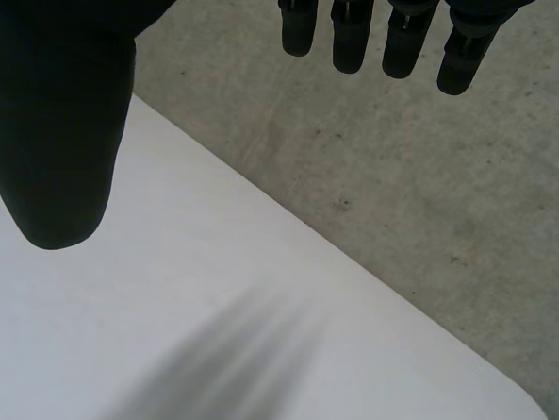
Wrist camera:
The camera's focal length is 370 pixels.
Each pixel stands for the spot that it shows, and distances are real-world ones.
distance from the spot at pixel x=90, y=418 to the spot at pixel x=190, y=176 is roughly 42 cm
The camera is separated from the spot at pixel x=501, y=185 by 56 cm.
The range from the camera to the spot at pixel x=545, y=187 is 54 cm.
From the viewpoint of this photo, the spot at pixel x=297, y=360 is 38 cm away.
The photo places the spot at pixel x=90, y=418 at a depth of 25 cm.
The spot at pixel x=35, y=310 lies at roughly 29 cm from the camera.
The spot at pixel x=548, y=6 sits 50 cm from the camera.
